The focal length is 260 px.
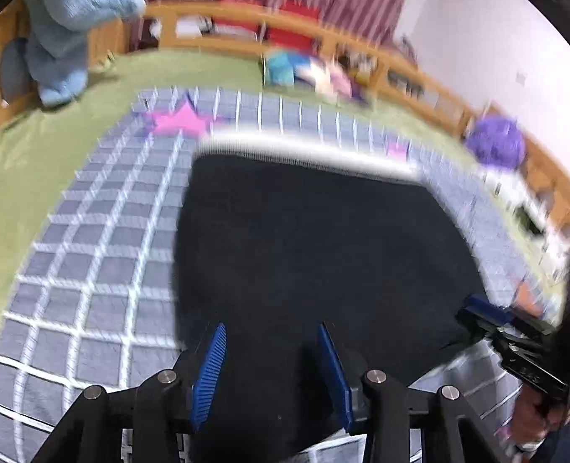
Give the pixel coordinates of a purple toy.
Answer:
(495, 139)

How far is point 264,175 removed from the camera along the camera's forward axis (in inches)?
9.33

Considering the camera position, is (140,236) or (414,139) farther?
(414,139)

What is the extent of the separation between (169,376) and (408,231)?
25.0 centimetres

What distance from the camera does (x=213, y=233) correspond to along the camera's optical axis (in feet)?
0.625

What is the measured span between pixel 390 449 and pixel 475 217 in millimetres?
649

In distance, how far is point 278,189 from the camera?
231 mm

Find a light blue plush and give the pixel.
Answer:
(70,26)

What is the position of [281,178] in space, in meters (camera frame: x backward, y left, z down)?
(-0.240, 0.003, -0.050)

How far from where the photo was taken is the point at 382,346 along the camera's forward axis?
0.160m

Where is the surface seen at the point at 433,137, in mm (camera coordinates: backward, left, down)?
(-991, -682, -451)

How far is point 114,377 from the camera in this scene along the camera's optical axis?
0.118 m

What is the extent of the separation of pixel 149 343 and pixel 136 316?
0.023m

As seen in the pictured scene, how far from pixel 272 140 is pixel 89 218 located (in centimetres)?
20.3

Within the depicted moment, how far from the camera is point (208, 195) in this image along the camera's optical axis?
21.5 cm

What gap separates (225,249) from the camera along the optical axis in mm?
183

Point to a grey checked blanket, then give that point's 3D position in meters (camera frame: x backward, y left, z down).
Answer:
(78,265), at (-0.164, 0.171, 0.022)

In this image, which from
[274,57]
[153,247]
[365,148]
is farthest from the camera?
[274,57]

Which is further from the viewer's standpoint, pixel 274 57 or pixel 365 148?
pixel 274 57

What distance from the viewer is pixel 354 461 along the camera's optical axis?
0.122 meters
